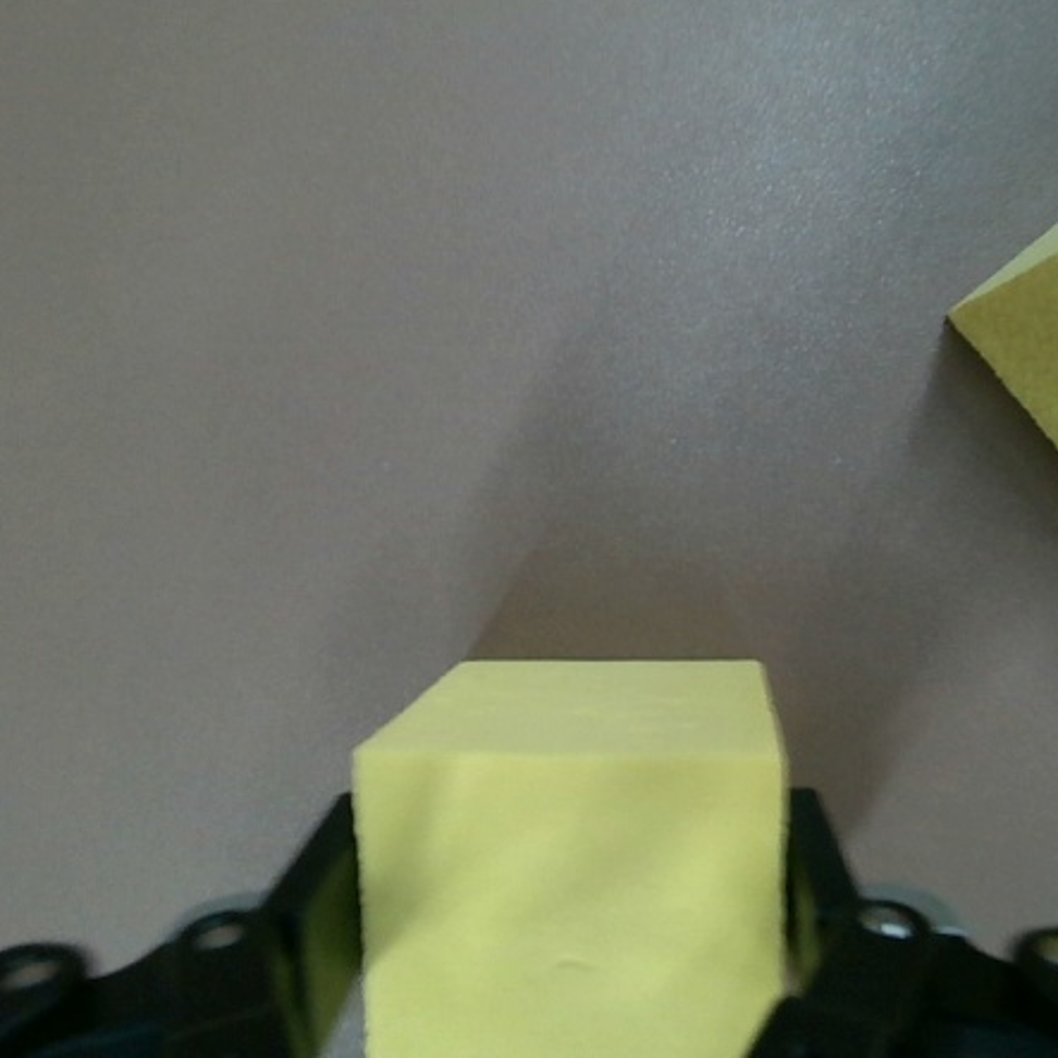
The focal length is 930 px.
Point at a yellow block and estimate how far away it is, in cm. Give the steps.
Pixel: (571, 820)
Opposite edges: (359, 859), (782, 859)
Size in pixels = 782 - 359 = 423 px
Real size ~ 6.0 cm
Distance from the camera = focal length * real size / size in pixels = 930 * 6.0 / 423 = 13.2 cm
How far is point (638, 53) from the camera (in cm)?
18.4
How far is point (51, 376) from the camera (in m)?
0.196
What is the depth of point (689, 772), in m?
0.129
